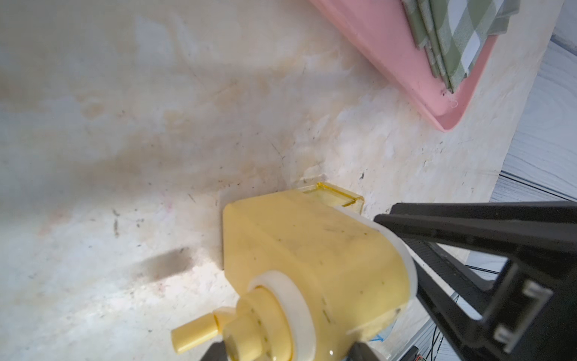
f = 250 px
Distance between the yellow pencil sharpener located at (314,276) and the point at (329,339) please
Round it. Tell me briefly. Around 2 centimeters, point to point.
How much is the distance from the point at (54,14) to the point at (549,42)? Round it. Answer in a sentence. The distance is about 65 centimeters.
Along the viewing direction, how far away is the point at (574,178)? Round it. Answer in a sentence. I'd say 48 centimeters.
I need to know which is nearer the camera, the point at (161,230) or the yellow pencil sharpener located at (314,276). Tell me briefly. The yellow pencil sharpener located at (314,276), it seems.
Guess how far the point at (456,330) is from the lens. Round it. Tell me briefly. Approximately 12 centimeters.
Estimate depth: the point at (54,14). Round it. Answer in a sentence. It's roughly 8 centimeters from the lens.
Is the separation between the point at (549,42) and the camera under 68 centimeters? yes
